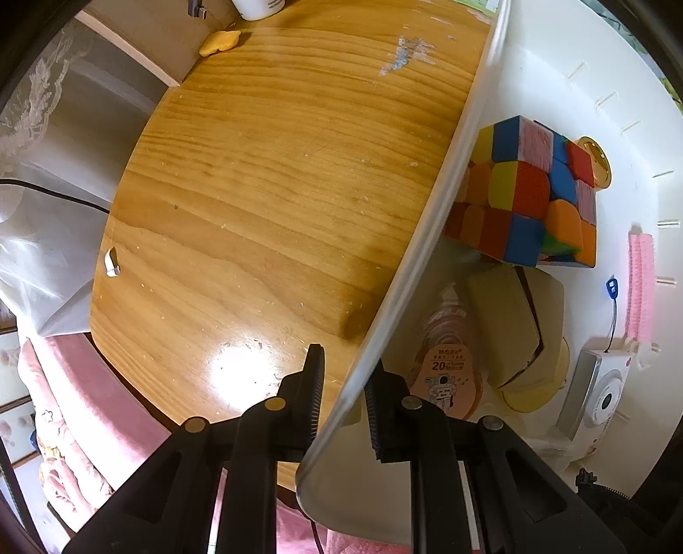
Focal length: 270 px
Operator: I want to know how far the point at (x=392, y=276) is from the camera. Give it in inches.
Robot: ~7.5 in
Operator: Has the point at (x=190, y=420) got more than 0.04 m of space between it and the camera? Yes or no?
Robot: yes
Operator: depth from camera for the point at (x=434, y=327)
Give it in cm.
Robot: ~17.0 cm
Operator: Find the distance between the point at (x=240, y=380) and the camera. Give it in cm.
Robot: ~20.9 cm
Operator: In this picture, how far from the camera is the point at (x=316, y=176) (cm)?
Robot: ~19.6 cm
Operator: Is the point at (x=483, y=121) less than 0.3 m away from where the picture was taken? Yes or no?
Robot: yes
